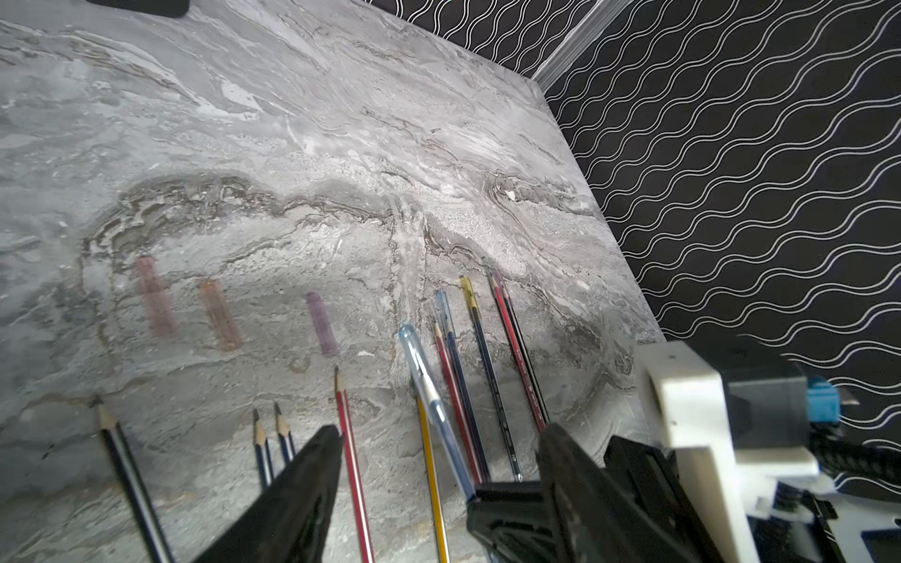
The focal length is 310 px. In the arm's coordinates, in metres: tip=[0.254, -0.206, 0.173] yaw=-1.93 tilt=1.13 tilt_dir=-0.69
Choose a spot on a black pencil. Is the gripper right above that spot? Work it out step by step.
Black pencil: at (110, 430)
Spot straight below the gripper: (306, 462)
Gap right in the picture ≈ -0.100 m
Gap up in the picture ≈ 0.010 m
Picture right, in the arm's axes = (cos(yaw), sin(yaw)) = (cos(-1.93), sin(-1.93)) = (-0.352, -0.936)
Picture up, in the arm's axes = (-sin(yaw), cos(yaw)) = (0.936, -0.352)
Move = gap right × picture right + gap up × picture up = -0.100 × (-0.352, -0.936) + 0.010 × (0.936, -0.352) = (0.045, 0.090) m
Target = tip + move = (0.254, -0.206) + (0.045, 0.090) = (0.299, -0.116) m
Distance to move = √(0.045² + 0.090²) = 0.101 m
Lined up (within 0.02 m)? 0.101 ≥ 0.02, so no
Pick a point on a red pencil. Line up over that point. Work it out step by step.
Red pencil: at (355, 482)
Spot straight below the gripper: (306, 462)
Gap right in the picture ≈ 0.034 m
Gap up in the picture ≈ -0.010 m
Picture right, in the arm's axes = (cos(yaw), sin(yaw)) = (cos(-1.93), sin(-1.93)) = (-0.352, -0.936)
Picture up, in the arm's axes = (-sin(yaw), cos(yaw)) = (0.936, -0.352)
Move = gap right × picture right + gap up × picture up = 0.034 × (-0.352, -0.936) + (-0.010) × (0.936, -0.352) = (-0.021, -0.028) m
Target = tip + move = (0.254, -0.206) + (-0.021, -0.028) = (0.233, -0.234) m
Distance to move = √((-0.021)² + (-0.028)²) = 0.035 m
Lined up before moving (within 0.02 m)? 0.035 ≥ 0.02, so no
